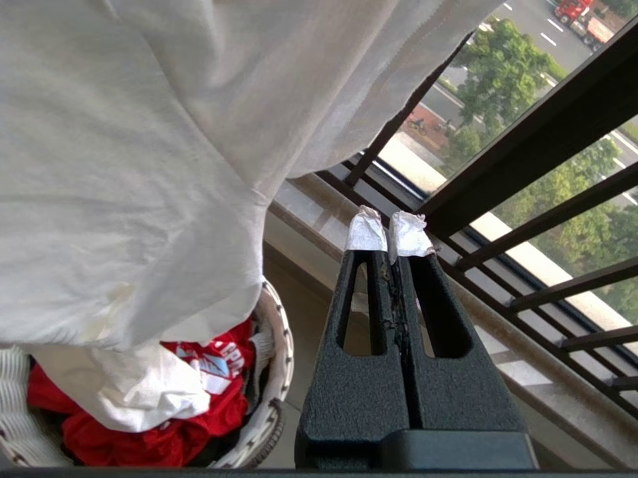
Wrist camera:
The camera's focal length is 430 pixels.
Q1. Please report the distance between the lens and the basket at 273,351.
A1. Roughly 0.690 m.

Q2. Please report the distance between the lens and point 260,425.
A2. Roughly 0.604 m.

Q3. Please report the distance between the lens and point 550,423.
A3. Roughly 0.882 m.

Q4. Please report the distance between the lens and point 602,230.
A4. Roughly 0.603 m.

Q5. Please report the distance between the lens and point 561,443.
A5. Roughly 0.912 m.

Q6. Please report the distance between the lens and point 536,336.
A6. Roughly 0.792 m.

